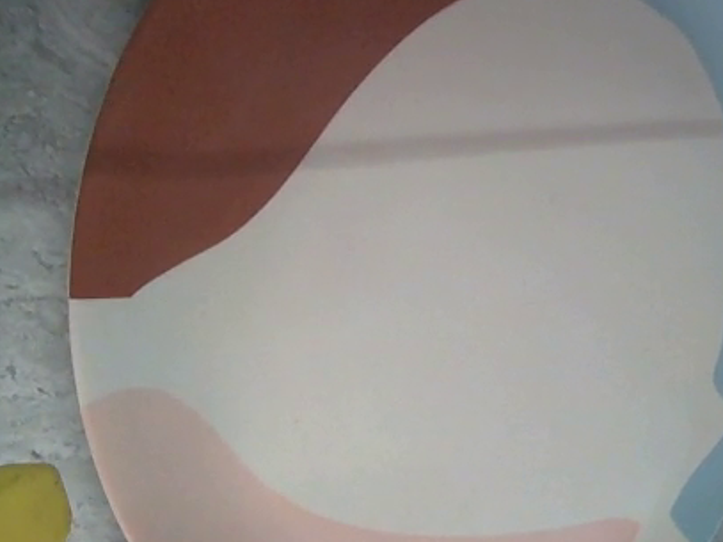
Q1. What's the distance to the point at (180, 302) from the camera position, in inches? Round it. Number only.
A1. 6

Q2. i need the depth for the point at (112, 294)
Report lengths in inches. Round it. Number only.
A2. 6

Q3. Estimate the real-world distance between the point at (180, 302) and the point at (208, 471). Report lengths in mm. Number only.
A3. 40

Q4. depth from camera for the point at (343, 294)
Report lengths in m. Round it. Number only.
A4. 0.18

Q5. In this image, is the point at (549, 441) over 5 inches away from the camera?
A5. Yes.

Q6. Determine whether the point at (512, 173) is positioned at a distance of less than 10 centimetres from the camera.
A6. No.

